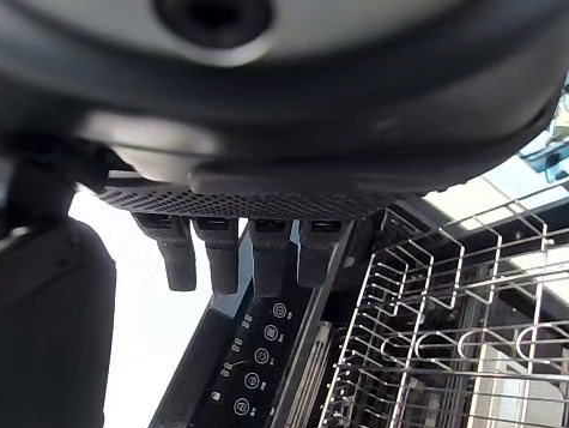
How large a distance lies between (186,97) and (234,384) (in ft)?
0.911

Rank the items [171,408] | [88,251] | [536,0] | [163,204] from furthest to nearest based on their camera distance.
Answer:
[171,408] > [163,204] > [88,251] > [536,0]

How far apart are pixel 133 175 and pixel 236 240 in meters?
0.079

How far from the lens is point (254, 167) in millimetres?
64

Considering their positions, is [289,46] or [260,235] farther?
[260,235]

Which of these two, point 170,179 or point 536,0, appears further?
point 170,179

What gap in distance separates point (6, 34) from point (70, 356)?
0.168 feet

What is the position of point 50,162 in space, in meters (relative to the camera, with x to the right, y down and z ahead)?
(-0.039, -0.008, 0.059)

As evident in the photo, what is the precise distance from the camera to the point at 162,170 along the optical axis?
68mm

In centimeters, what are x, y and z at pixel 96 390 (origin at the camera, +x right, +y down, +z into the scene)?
(-3.8, 3.6, 6.8)

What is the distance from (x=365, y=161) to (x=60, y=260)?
0.056 m

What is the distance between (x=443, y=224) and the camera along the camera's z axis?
0.461 meters

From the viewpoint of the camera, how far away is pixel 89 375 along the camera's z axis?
65 mm

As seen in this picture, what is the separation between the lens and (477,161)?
0.212 feet

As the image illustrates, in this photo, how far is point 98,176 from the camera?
0.068 meters

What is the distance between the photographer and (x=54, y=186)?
0.199 feet

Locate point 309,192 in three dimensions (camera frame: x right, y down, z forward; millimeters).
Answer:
(5, -4, 70)

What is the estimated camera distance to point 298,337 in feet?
1.004

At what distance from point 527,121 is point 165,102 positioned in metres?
0.056

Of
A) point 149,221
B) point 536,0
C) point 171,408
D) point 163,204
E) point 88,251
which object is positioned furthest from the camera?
point 171,408

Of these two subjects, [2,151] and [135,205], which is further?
[135,205]

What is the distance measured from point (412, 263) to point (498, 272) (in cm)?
9.7

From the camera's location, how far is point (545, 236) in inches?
16.59
